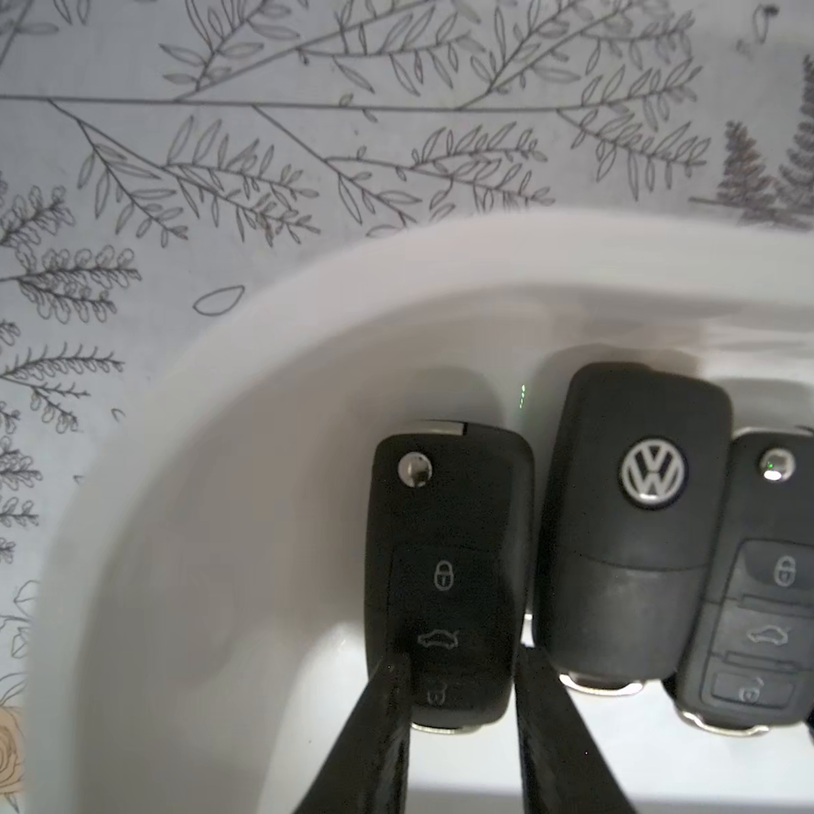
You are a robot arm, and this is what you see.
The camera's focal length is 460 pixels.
Q: What depth would a depth sensor at the camera report for the VW-logo key near <635, 481> (inches)? No need to be exact.
A: 4 inches
